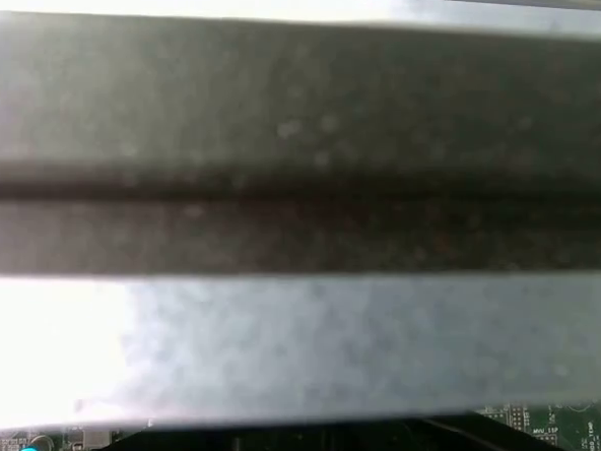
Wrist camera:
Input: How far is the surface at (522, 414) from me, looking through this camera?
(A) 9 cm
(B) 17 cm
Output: B
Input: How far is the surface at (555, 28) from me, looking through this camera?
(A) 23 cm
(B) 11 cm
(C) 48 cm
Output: A
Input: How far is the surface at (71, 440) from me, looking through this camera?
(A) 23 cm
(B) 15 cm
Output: B
